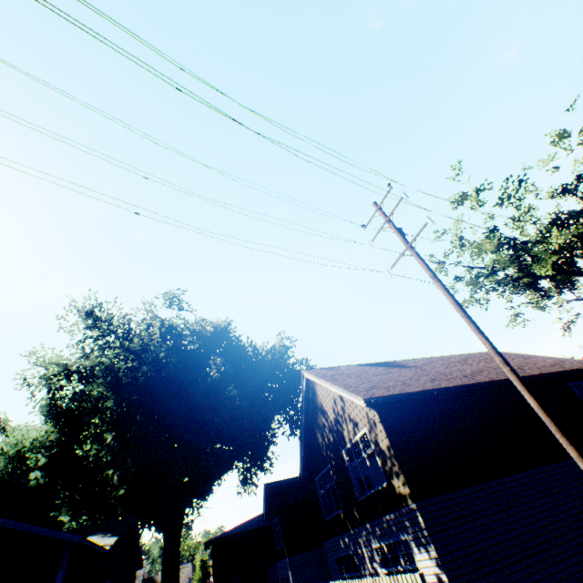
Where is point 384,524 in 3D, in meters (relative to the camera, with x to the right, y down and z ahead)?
(3.48, 8.67, 10.86)

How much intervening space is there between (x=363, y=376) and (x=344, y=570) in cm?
907

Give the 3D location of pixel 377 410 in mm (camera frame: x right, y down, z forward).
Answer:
(3364, 4645, 11391)

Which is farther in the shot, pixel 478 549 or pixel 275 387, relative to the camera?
pixel 275 387

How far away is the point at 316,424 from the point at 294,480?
1579cm

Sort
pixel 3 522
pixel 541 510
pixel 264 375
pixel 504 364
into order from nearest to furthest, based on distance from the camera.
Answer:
1. pixel 504 364
2. pixel 541 510
3. pixel 3 522
4. pixel 264 375

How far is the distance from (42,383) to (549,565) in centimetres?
3150

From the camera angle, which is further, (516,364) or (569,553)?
(516,364)

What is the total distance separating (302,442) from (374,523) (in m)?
7.13

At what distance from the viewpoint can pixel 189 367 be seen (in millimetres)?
29875

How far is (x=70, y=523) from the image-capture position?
77.3 ft

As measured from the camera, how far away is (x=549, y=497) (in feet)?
34.1

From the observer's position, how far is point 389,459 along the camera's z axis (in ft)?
34.7

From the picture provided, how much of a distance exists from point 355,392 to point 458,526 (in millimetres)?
5109

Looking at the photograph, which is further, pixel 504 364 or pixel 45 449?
pixel 45 449

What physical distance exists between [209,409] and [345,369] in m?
18.4

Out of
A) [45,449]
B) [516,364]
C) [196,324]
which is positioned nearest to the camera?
[516,364]

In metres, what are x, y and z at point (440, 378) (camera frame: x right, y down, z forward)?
(7.23, 4.22, 14.16)

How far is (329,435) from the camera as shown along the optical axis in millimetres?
15406

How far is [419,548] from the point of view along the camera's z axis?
916cm

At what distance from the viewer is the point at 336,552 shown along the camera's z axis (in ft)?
48.3

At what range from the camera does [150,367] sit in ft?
98.5

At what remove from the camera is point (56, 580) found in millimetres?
10375
